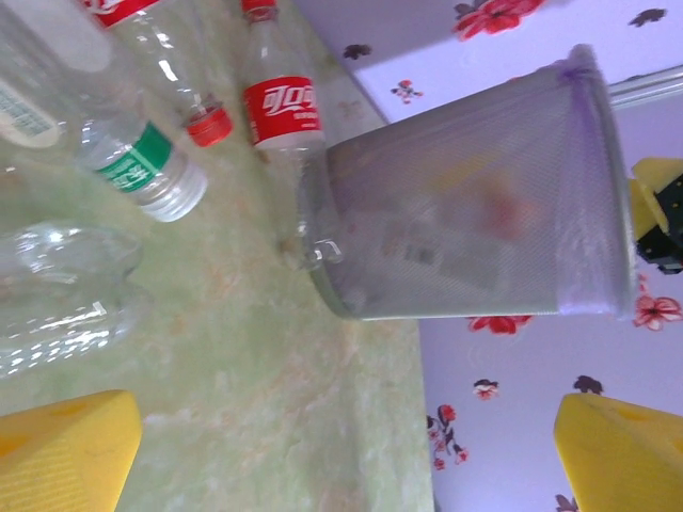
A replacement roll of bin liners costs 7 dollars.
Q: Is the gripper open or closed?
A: It is open.
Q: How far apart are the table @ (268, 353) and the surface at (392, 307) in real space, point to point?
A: 142 mm
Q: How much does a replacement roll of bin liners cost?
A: A replacement roll of bin liners costs 7 dollars.
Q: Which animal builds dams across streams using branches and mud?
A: The beaver builds dams across streams using branches and mud.
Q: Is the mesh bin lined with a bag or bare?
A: The mesh bin is lined with a thin purple bag.
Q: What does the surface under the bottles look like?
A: It is a pale green surface with a marbled pattern.
